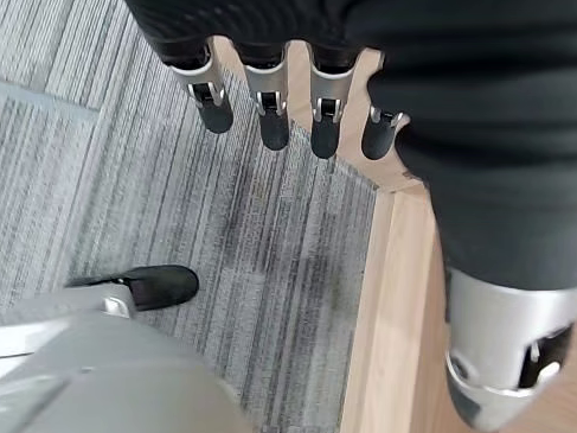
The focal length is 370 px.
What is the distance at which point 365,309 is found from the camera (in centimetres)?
66.2

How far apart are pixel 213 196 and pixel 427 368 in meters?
0.487

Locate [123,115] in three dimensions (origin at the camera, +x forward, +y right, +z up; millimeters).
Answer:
(574, -247, 151)

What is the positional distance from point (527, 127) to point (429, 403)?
0.729 metres

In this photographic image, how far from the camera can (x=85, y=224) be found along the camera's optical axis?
0.543 metres

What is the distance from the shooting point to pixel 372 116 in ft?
0.504

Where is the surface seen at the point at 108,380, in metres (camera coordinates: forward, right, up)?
(0.176, -0.086, -0.078)

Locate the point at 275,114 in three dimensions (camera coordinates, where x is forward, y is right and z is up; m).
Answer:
(0.174, -0.006, 0.047)

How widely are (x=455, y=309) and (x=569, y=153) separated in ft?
0.126

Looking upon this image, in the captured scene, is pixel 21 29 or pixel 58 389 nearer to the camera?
pixel 58 389

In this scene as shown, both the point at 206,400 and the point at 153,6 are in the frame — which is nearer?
the point at 153,6

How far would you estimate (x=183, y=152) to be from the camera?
0.598 meters

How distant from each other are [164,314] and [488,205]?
57.5cm

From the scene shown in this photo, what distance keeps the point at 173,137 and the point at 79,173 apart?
14.3 centimetres

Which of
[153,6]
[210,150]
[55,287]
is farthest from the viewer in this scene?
[210,150]

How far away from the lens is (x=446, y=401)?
0.659 m

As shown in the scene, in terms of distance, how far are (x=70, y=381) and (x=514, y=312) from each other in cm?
19.2

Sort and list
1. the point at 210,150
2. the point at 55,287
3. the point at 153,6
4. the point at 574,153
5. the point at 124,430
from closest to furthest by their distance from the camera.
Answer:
1. the point at 574,153
2. the point at 153,6
3. the point at 124,430
4. the point at 55,287
5. the point at 210,150

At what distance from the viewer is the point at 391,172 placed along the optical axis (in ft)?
2.050

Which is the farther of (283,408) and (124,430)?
(283,408)

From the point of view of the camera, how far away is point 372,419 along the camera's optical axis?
612mm

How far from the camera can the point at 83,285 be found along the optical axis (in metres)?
0.534

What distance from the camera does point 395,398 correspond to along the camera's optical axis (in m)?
0.632
